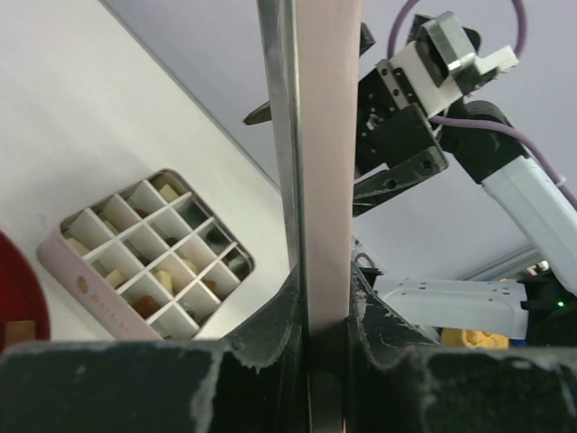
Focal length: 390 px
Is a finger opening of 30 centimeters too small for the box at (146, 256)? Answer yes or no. no
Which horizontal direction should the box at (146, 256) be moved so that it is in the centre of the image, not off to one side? right
